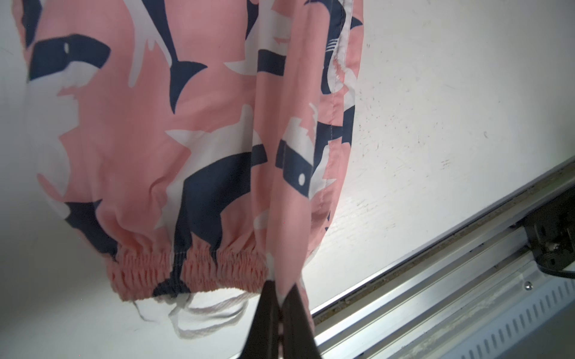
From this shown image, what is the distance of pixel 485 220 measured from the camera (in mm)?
234

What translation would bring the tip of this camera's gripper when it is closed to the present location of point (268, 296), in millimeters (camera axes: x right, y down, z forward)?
(-7, -5, -14)

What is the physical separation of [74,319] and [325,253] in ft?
0.699

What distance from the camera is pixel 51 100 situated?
5.53 inches

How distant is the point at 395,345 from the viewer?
21.2 cm

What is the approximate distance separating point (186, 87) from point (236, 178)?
0.076 meters

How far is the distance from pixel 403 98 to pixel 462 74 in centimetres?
8.2

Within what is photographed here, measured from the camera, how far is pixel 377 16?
0.670 ft

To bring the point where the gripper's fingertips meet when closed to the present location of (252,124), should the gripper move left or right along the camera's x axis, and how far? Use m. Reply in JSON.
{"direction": "left", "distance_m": 0.026}

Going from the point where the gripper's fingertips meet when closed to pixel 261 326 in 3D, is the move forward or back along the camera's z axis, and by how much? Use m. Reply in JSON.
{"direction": "back", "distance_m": 0.029}

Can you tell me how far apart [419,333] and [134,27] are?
374mm

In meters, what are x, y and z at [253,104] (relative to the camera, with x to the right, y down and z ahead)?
(-0.025, -0.054, 0.161)

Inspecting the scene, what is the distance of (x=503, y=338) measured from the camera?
237 mm

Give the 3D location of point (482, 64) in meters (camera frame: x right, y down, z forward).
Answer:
(0.226, -0.121, 0.230)

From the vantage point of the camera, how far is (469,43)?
0.226m

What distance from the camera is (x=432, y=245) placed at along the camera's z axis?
22.1 cm

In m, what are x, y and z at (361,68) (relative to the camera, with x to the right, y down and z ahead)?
(0.076, -0.101, 0.201)

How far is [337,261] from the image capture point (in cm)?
19.9

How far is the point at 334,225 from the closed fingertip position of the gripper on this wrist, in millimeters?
113

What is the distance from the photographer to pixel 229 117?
0.159m

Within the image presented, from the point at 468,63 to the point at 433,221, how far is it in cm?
17.1

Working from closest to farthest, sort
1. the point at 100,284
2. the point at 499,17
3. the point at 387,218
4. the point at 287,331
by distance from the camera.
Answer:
the point at 287,331, the point at 100,284, the point at 387,218, the point at 499,17

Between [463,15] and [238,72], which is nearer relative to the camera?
[238,72]

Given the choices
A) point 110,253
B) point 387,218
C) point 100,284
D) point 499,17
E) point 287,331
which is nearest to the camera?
point 287,331

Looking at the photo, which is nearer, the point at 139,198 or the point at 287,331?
the point at 287,331

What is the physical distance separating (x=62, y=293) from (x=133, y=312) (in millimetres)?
53

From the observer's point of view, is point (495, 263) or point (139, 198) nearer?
point (139, 198)
